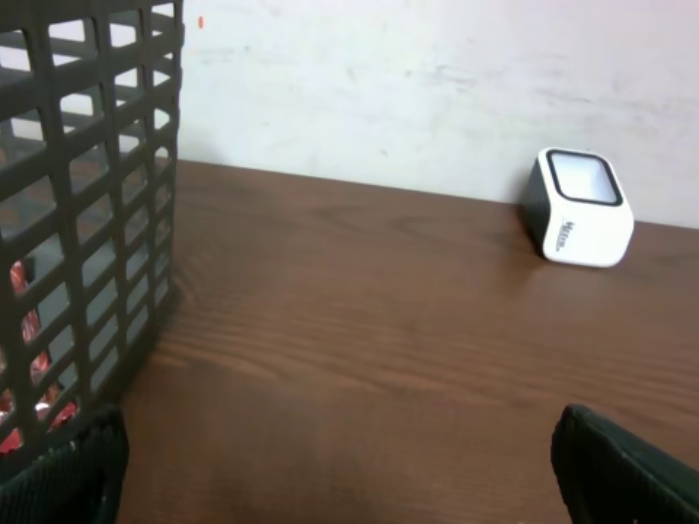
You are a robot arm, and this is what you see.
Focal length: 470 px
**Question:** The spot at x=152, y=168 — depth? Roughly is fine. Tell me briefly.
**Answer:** In camera coordinates, the spot at x=152, y=168 has a depth of 26 cm.

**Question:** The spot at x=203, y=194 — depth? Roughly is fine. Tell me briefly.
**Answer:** In camera coordinates, the spot at x=203, y=194 has a depth of 54 cm.

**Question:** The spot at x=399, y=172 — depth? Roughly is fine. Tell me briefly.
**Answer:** In camera coordinates, the spot at x=399, y=172 has a depth of 61 cm.

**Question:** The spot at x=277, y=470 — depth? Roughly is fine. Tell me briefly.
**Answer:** In camera coordinates, the spot at x=277, y=470 has a depth of 27 cm.

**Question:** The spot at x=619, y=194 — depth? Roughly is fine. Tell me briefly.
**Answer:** In camera coordinates, the spot at x=619, y=194 has a depth of 50 cm.

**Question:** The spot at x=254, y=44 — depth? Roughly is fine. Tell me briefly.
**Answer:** In camera coordinates, the spot at x=254, y=44 has a depth of 54 cm.

